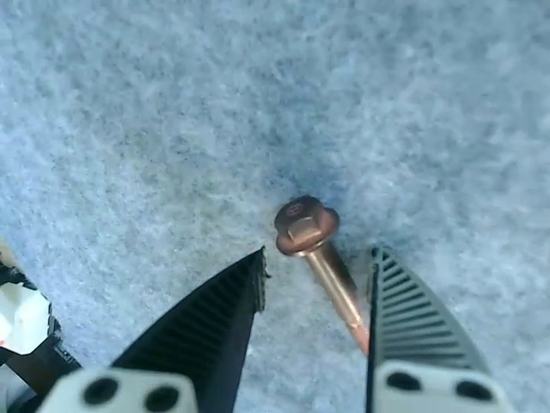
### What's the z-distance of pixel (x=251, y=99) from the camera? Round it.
4 inches

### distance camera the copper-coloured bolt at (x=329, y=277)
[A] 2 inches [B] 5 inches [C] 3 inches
[B] 5 inches

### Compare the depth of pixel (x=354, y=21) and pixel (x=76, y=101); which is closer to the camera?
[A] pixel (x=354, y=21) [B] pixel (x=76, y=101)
[A] pixel (x=354, y=21)

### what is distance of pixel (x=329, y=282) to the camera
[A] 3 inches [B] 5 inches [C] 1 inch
[B] 5 inches

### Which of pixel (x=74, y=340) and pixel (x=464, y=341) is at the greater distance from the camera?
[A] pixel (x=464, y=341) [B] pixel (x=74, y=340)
[B] pixel (x=74, y=340)

